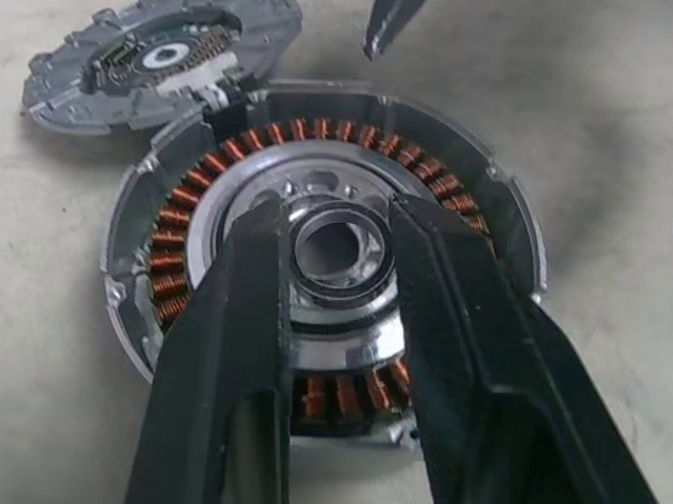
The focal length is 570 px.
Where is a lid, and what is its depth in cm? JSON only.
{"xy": [177, 50], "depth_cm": 16.6}
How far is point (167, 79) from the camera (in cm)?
15.6
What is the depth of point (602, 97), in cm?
16.5
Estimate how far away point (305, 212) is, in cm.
11.7
